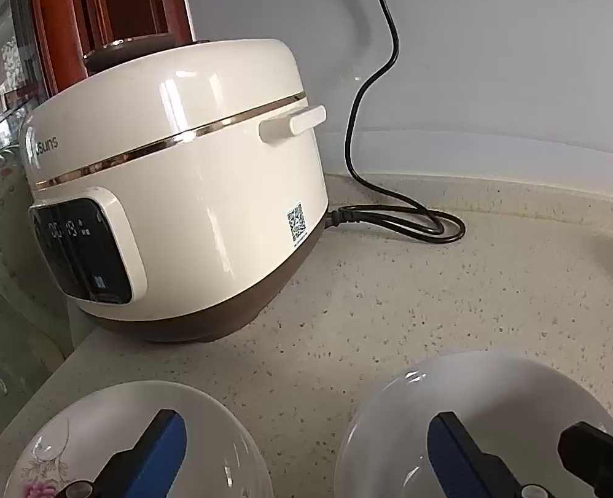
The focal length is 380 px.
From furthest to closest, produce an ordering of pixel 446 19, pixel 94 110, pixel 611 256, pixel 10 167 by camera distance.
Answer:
pixel 10 167 → pixel 446 19 → pixel 611 256 → pixel 94 110

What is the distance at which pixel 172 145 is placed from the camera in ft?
0.687

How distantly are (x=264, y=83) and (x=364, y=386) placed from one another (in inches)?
8.73

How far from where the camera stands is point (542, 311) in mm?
259

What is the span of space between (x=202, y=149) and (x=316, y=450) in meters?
0.188

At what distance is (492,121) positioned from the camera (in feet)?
1.258

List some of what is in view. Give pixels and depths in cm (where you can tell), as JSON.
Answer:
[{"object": "cream rice cooker", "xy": [189, 167], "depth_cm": 21.8}, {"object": "plain white plate", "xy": [392, 443]}]

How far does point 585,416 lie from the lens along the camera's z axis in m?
0.112

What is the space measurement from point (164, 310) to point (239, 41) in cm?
19.8

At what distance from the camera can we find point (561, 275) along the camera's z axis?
0.294m

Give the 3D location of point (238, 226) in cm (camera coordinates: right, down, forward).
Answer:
(-4.5, -1.6, 25.0)

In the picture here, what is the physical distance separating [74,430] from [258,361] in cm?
13.7

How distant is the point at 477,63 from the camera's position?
359mm

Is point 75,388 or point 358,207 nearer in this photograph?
point 75,388

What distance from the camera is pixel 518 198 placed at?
399 mm

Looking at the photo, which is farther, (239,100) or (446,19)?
(446,19)

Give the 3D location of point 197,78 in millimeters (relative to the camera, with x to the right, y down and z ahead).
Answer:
(-65, -107, 209)

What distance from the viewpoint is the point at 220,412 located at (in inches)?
6.82
